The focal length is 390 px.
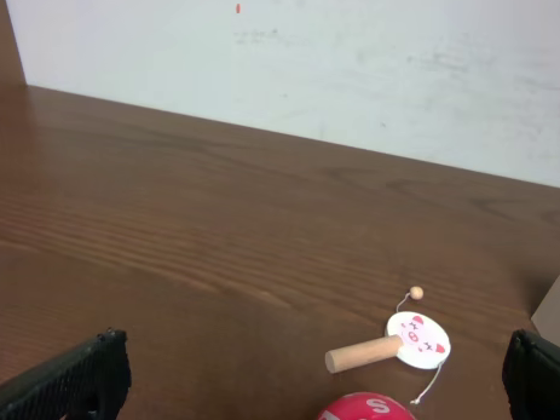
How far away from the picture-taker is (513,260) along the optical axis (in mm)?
399

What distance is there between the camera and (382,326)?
0.312m

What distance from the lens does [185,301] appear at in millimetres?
318

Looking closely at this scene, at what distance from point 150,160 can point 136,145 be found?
49mm

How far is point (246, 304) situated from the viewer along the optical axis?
1.050 ft

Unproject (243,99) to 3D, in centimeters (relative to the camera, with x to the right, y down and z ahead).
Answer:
(-5.4, -16.8, 60.8)

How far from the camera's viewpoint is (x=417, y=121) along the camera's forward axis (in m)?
0.556

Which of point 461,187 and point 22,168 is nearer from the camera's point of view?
point 22,168

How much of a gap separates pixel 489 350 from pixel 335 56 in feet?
1.356

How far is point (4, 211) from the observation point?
0.394m

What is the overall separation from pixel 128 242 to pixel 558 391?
1.167ft

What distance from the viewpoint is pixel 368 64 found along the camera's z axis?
53.4 cm

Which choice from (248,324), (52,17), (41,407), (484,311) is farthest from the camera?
(52,17)

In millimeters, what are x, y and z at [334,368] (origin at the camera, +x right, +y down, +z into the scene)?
(37, 108, 264)

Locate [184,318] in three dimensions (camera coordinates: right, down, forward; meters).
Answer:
(-0.072, 0.083, 0.304)

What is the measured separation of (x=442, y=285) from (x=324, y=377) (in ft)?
0.517

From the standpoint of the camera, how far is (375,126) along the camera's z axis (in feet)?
1.891

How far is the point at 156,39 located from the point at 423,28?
38.0 cm

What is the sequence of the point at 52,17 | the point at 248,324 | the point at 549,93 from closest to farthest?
the point at 248,324
the point at 549,93
the point at 52,17

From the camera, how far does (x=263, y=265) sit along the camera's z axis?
0.361 metres

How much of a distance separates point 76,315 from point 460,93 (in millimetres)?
513

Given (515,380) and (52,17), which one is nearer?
(515,380)

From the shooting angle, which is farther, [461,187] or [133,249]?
[461,187]
